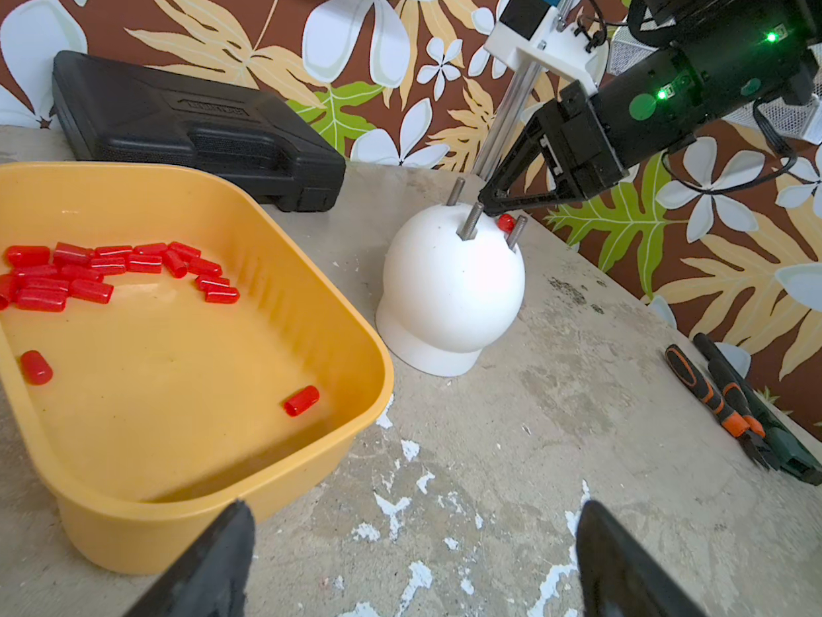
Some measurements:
Operator question: is the black case near <135, 112> on the right of the gripper? Answer yes or no.
No
To get my fingers lined up with the yellow tub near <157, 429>, which way and how far do I move sideways in centimeters? Round it. Positive means left.
+14
The black case near <135, 112> - up or down from the gripper's centerline in the wrist image?
up
What is the remaining forward travel for the fingers to reach the black case near <135, 112> in centimeters? Round it.
33
What is the projected distance from the fingertips to the yellow tub along the approach direction in centimeters? Round it.
12
